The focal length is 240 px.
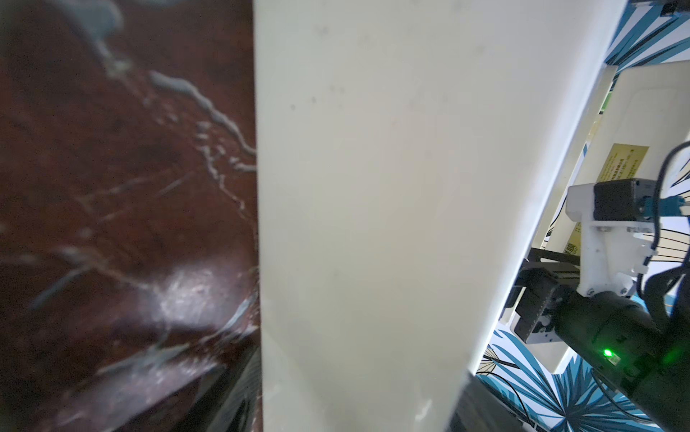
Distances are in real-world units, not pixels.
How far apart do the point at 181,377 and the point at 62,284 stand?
0.044m

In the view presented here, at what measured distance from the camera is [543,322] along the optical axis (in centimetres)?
21.6

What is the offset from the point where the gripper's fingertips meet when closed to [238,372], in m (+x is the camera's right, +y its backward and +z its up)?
(-0.034, 0.019, 0.004)

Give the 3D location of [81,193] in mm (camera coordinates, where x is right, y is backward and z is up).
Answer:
(-52, -48, 4)

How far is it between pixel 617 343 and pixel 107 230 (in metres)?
0.298

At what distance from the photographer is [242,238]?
0.077m

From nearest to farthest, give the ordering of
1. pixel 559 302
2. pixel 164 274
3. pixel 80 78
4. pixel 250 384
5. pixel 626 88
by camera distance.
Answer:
pixel 80 78 → pixel 164 274 → pixel 250 384 → pixel 559 302 → pixel 626 88

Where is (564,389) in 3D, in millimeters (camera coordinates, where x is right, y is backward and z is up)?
(556, -606, -410)

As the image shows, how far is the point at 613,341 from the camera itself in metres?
0.182

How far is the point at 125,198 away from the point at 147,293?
2.4 centimetres

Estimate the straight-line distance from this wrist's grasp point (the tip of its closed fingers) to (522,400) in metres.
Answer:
0.891

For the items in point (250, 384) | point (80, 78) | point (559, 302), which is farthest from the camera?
point (559, 302)

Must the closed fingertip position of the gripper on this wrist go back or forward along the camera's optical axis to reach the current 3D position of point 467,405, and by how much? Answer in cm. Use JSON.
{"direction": "back", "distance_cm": 2.8}

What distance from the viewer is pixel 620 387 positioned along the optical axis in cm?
17.7

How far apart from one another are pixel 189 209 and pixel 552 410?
37.49 inches

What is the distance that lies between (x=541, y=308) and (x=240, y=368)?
0.246 metres

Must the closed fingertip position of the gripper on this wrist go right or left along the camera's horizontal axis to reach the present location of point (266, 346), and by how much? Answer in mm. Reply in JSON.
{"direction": "left", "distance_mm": 31}

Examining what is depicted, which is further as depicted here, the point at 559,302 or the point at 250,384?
the point at 559,302

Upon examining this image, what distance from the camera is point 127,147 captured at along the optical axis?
1.99 inches

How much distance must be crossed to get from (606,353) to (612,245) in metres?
0.080

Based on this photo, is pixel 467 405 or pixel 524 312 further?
pixel 524 312

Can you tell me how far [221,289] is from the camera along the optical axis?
0.077m

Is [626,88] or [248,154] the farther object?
[626,88]

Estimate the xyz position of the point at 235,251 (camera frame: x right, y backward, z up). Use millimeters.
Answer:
(-34, -77, -11)

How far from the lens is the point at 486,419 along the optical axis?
60 mm

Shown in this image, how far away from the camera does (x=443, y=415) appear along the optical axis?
2.82 inches

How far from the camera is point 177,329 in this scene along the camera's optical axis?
2.77 inches
